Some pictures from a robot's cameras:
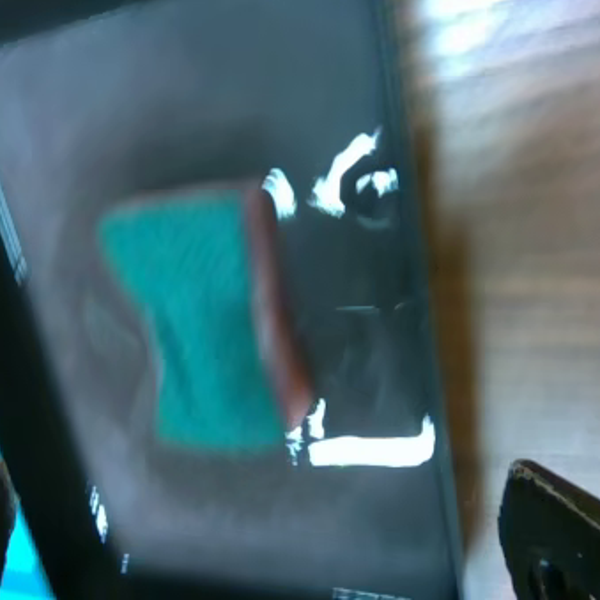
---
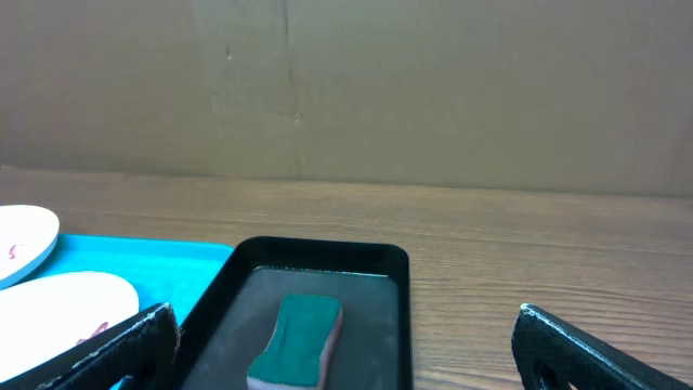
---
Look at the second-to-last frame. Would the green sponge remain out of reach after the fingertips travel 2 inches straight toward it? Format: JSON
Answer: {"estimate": true}
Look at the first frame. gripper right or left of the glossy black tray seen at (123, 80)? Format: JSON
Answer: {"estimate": "right"}
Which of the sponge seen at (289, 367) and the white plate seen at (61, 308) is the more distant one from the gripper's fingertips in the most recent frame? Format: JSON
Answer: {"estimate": "white plate"}
